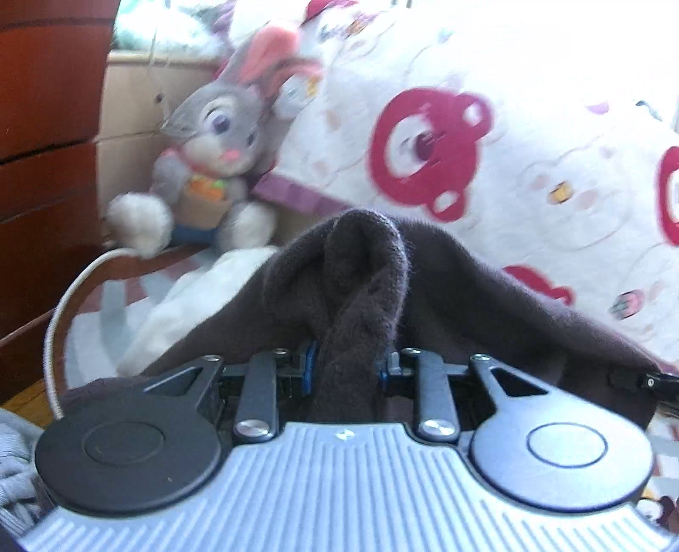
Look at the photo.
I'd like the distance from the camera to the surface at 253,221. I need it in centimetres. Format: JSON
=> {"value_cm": 56.0}
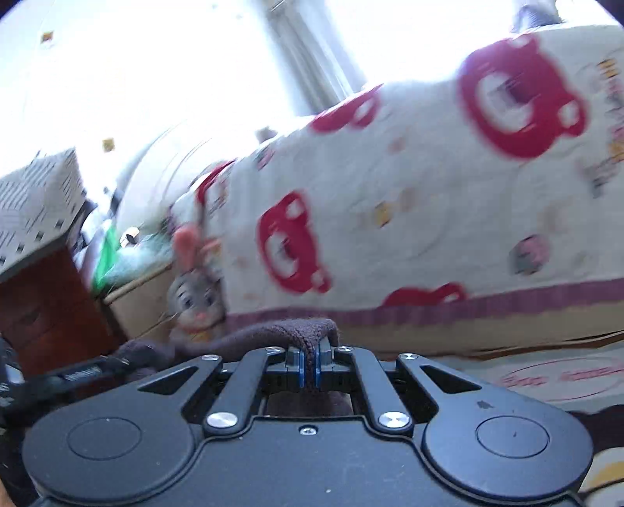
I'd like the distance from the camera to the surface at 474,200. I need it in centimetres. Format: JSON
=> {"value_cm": 42.6}
